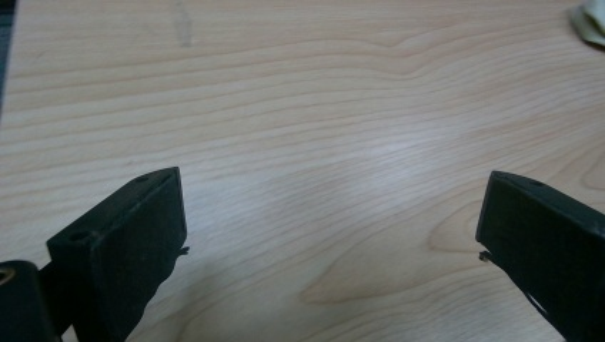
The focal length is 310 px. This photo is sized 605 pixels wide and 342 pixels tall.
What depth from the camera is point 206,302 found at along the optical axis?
104 mm

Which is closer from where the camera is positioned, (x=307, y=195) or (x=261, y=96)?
(x=307, y=195)

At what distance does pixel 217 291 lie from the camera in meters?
0.105

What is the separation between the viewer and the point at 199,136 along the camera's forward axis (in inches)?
5.45

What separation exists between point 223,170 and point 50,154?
0.071m

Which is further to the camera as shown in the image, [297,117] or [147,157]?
[297,117]

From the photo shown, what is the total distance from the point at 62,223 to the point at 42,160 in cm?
3.1

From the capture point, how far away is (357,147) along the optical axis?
0.474 feet

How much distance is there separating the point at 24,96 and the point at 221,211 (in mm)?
108

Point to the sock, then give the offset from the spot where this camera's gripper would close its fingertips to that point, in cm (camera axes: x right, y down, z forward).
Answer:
[591, 17], offset (21.0, -12.3, 12.2)

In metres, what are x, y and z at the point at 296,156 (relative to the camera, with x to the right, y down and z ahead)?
(-0.002, -0.006, 0.138)

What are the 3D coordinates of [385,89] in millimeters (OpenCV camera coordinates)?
(46, -44, 168)

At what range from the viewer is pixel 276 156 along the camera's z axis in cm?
13.6

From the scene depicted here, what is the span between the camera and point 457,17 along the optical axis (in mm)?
218

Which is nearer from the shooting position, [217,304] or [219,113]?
[217,304]

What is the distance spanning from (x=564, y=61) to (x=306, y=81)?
18.3 centimetres

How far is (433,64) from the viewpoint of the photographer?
0.607 feet

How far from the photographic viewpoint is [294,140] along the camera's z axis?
14.2cm
